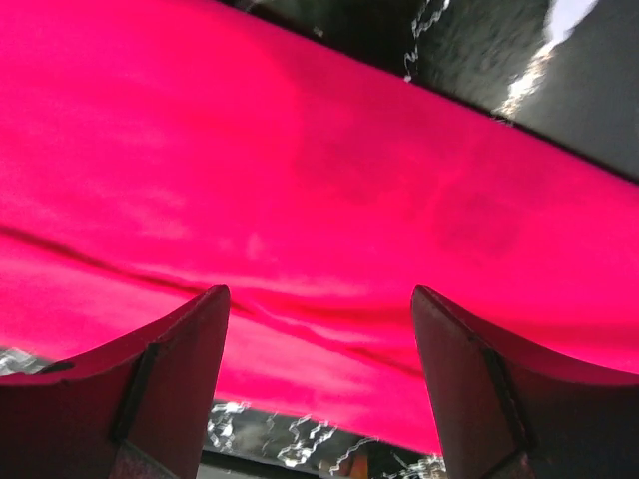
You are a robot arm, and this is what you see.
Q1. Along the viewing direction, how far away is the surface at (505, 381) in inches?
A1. 3

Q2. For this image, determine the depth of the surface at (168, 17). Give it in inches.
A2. 4

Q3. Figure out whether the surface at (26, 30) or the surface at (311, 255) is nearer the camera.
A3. surface at (26, 30)

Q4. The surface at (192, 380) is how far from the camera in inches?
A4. 4

